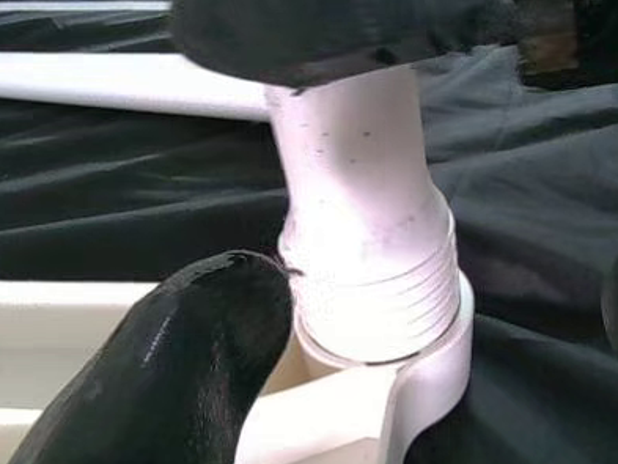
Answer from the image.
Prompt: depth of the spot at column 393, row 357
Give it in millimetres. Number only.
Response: 215

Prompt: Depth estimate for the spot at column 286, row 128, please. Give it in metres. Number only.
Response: 0.192

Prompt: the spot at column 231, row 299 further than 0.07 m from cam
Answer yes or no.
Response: yes

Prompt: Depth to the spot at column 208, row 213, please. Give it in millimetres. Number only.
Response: 367

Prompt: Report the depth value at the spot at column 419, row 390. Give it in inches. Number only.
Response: 8.7

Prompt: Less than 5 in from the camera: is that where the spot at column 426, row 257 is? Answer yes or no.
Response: no

